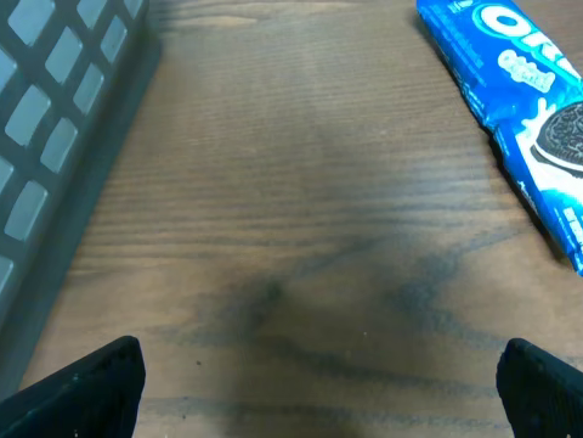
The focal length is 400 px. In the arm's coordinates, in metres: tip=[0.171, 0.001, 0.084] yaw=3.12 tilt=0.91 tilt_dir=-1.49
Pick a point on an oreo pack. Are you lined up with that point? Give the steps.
Oreo pack: pixel (531, 99)
Going straight down, the gripper lands at: (340, 382)
Error right in the picture ≈ 0.100 m
Error up in the picture ≈ 0.130 m
Picture right, in the arm's axes = (cos(yaw), sin(yaw)) = (cos(3.12), sin(3.12)) = (-1.000, 0.022)
Picture up, in the arm's axes = (-sin(yaw), cos(yaw)) = (-0.022, -1.000)
Move = error right * picture right + error up * picture up = 0.100 * (-1.000, 0.022) + 0.130 * (-0.022, -1.000) = (-0.103, -0.128) m
Target = tip + move = (0.171, 0.001) + (-0.103, -0.128) = (0.068, -0.127) m
Distance to move = sqrt((-0.103)^2 + (-0.128)^2) = 0.164 m
Lined up (within 0.02 m)? 0.164 >= 0.02, so no
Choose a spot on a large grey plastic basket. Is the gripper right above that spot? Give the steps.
Large grey plastic basket: pixel (40, 65)
Going straight down, the gripper lands at: (340, 382)
Error right in the picture ≈ -0.122 m
Error up in the picture ≈ 0.121 m
Picture right, in the arm's axes = (cos(yaw), sin(yaw)) = (cos(3.12), sin(3.12)) = (-1.000, 0.022)
Picture up, in the arm's axes = (-sin(yaw), cos(yaw)) = (-0.022, -1.000)
Move = error right * picture right + error up * picture up = -0.122 * (-1.000, 0.022) + 0.121 * (-0.022, -1.000) = (0.119, -0.124) m
Target = tip + move = (0.171, 0.001) + (0.119, -0.124) = (0.290, -0.123) m
Distance to move = sqrt(0.119^2 + (-0.124)^2) = 0.172 m
Lined up (within 0.02 m)? 0.172 >= 0.02, so no
